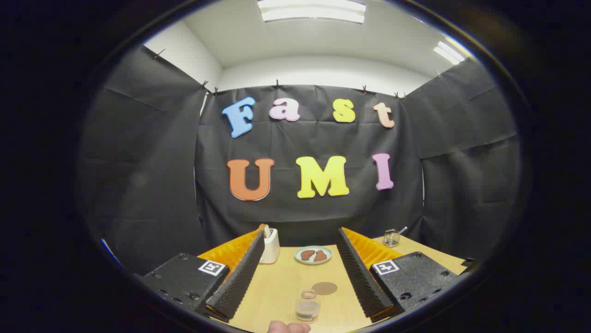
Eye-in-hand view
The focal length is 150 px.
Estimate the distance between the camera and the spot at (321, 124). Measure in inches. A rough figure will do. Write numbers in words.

forty-one inches

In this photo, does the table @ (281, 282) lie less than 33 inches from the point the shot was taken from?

yes

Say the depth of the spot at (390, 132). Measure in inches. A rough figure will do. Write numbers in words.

forty-one inches

